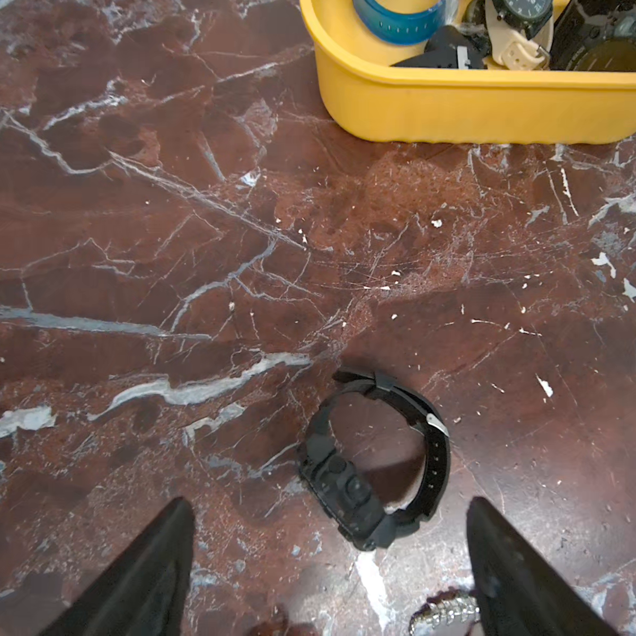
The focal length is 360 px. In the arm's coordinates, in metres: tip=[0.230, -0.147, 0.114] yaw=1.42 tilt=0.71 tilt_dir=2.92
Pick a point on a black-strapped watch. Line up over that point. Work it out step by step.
Black-strapped watch: at (369, 526)
Going straight down, the gripper lands at: (326, 478)
Error right in the picture ≈ 0.019 m
Error up in the picture ≈ -0.019 m
Picture right, in the arm's axes = (cos(yaw), sin(yaw)) = (cos(1.42), sin(1.42)) = (0.150, 0.989)
Picture up, in the arm's axes = (-sin(yaw), cos(yaw)) = (-0.989, 0.150)
Move = error right × picture right + error up × picture up = 0.019 × (0.150, 0.989) + (-0.019) × (-0.989, 0.150) = (0.022, 0.016) m
Target = tip + move = (0.230, -0.147) + (0.022, 0.016) = (0.252, -0.131) m
Length of the move = √(0.022² + 0.016²) = 0.027 m
Lined up already (within 0.02 m)? 0.027 ≥ 0.02, so no
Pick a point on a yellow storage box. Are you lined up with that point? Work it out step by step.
Yellow storage box: at (390, 104)
Going straight down, the gripper lands at: (326, 478)
Error right in the picture ≈ 0.035 m
Error up in the picture ≈ 0.178 m
Picture right, in the arm's axes = (cos(yaw), sin(yaw)) = (cos(1.42), sin(1.42)) = (0.150, 0.989)
Picture up, in the arm's axes = (-sin(yaw), cos(yaw)) = (-0.989, 0.150)
Move = error right × picture right + error up × picture up = 0.035 × (0.150, 0.989) + 0.178 × (-0.989, 0.150) = (-0.171, 0.061) m
Target = tip + move = (0.230, -0.147) + (-0.171, 0.061) = (0.059, -0.086) m
Length of the move = √((-0.171)² + 0.061²) = 0.182 m
Lined up (within 0.02 m)? 0.182 ≥ 0.02, so no
